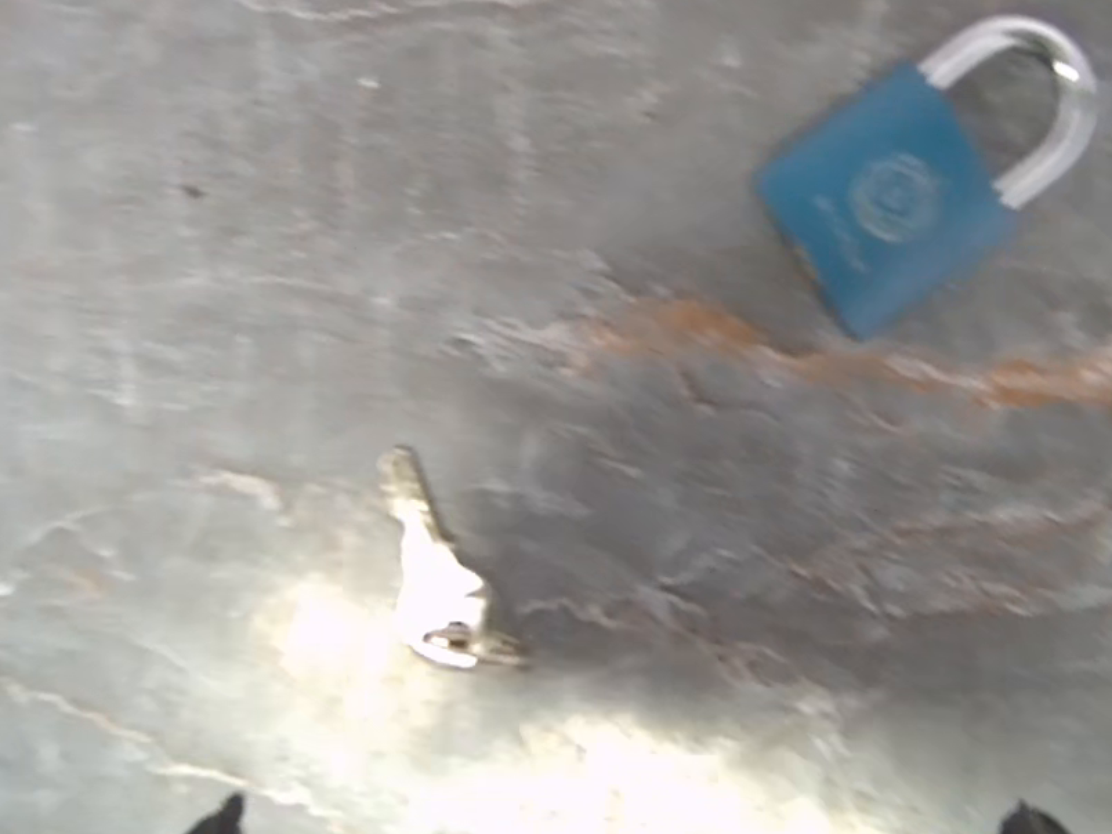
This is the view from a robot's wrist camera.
From the image, the width of the blue padlock located at (879, 191) is estimated at 2.5 cm.
The span of the blue padlock located at (879, 191) along its longest direction is 4.3 cm.
The distance from the camera to the blue padlock located at (879, 191) is 11.6 cm.
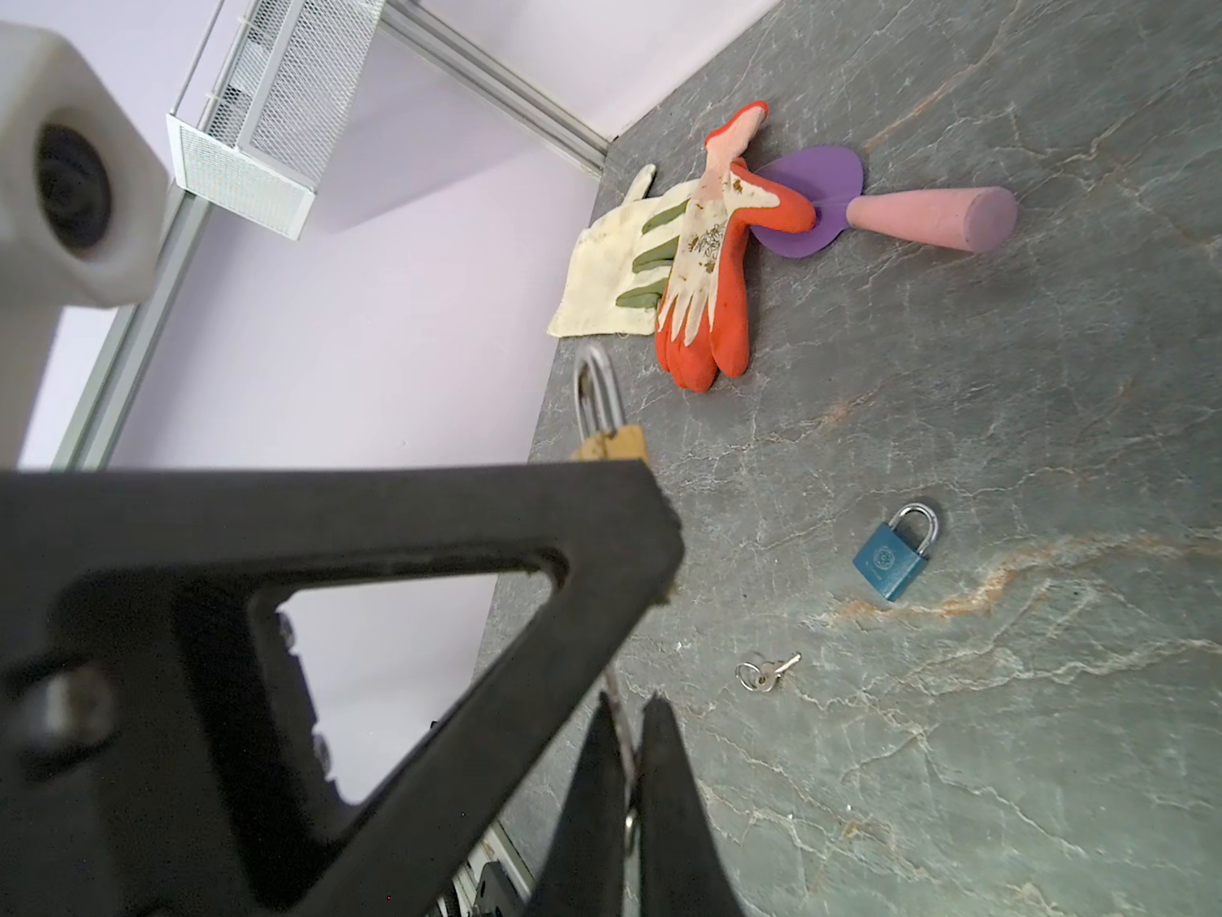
The distance from the camera to the thin metal key located at (762, 677) is 30.0 cm.
